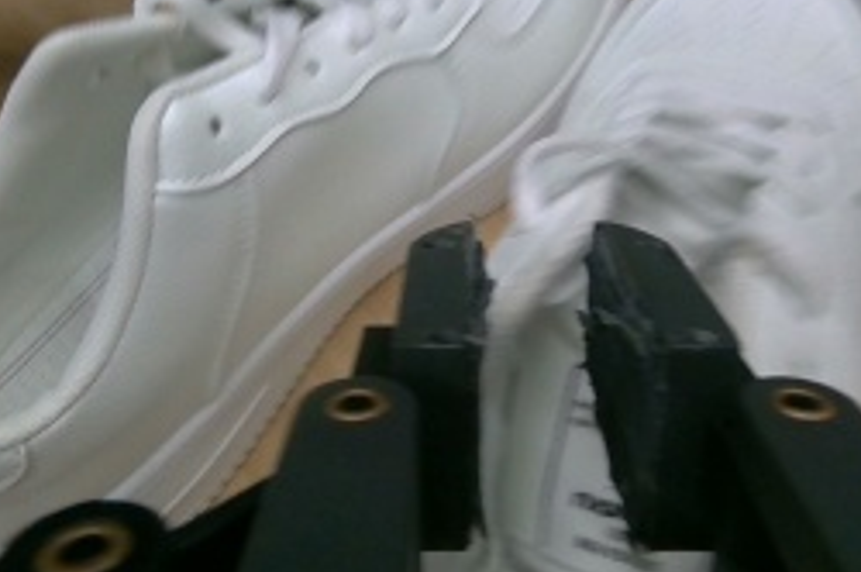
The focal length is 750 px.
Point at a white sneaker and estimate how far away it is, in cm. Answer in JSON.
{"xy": [246, 136], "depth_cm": 16.8}
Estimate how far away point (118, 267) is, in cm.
16.0
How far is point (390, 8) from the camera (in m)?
0.202
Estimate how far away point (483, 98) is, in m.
0.220
